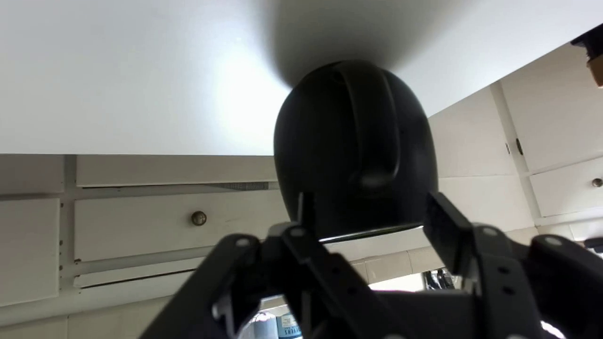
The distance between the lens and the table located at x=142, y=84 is 210 mm.
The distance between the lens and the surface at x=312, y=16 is 175 mm.
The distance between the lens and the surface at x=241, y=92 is 238 mm.
